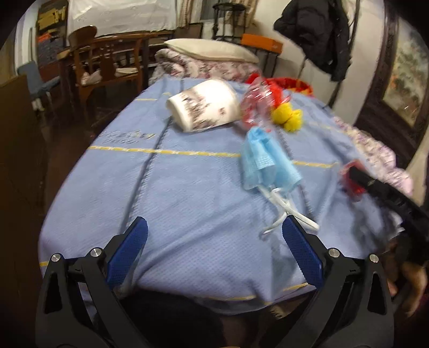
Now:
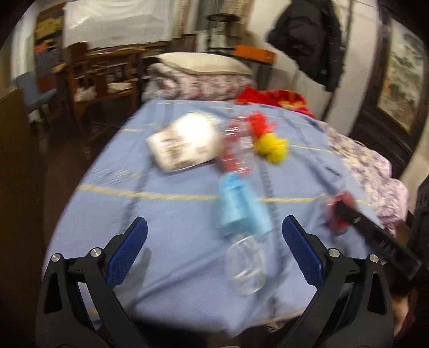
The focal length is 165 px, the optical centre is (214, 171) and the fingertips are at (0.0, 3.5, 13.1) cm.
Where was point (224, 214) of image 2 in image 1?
[252, 165]
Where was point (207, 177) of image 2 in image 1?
[227, 137]
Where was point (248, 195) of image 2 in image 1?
[275, 147]
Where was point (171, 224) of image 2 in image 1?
[192, 178]
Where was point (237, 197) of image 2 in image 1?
[264, 149]
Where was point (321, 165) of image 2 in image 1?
[333, 139]
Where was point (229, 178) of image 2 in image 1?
[254, 132]
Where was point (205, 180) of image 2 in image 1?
[225, 140]
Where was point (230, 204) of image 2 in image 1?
[258, 155]
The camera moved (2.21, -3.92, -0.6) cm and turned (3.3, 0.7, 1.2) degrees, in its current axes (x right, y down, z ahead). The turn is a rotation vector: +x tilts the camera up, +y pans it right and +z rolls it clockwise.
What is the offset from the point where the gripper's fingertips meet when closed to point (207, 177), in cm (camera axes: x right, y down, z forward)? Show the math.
In image 1: (227, 137)
Lens distortion: small
With the camera's turn undone = (227, 137) rotated by (-3.3, -0.7, -1.2) degrees = (224, 147)
Shift in y = 147 - 177 = -30 px
Pixels from centre = 147 - 171 = -24 px
Depth = (focal length × move down - pixels from centre × move ahead) / shift = (165 × (-3.92) - (-24) × (-0.6)) / (-30) = (-646.8 - 14.4) / (-30) = -661.2 / (-30) = 22.0 cm
Right of the camera = (x - centre x) × depth / focal length = (207 - 214) × 22.0 / 165 = -0.9 cm
Down from the camera = (y - centre y) × depth / focal length = (177 - 171) × 22.0 / 165 = 0.8 cm
From the fingertips = (right, down, depth) - fingertips = (-0.9, 0.8, 22.0) - (0.0, 3.5, 13.1) = (-0.9, -2.7, 8.9) cm
Would the fingertips close on that exact spot? no
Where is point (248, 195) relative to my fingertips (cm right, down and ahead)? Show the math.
In image 1: (275, 147)
Lens distortion: small
With the camera's turn undone = (275, 147) rotated by (-3.3, -0.7, -1.2) degrees = (272, 155)
Shift in y = 155 - 195 = -40 px
Pixels from centre = 155 - 171 = -16 px
Depth = (focal length × move down - pixels from centre × move ahead) / shift = (165 × (-3.92) - (-16) × (-0.6)) / (-40) = (-646.8 - 9.6) / (-40) = -656.4 / (-40) = 16.4 cm
Right of the camera = (x - centre x) × depth / focal length = (248 - 214) × 16.4 / 165 = 3.4 cm
Down from the camera = (y - centre y) × depth / focal length = (195 - 171) × 16.4 / 165 = 2.4 cm
From the fingertips = (right, down, depth) - fingertips = (3.4, 2.4, 16.4) - (0.0, 3.5, 13.1) = (3.4, -1.1, 3.3) cm
Would the fingertips close on that exact spot? no
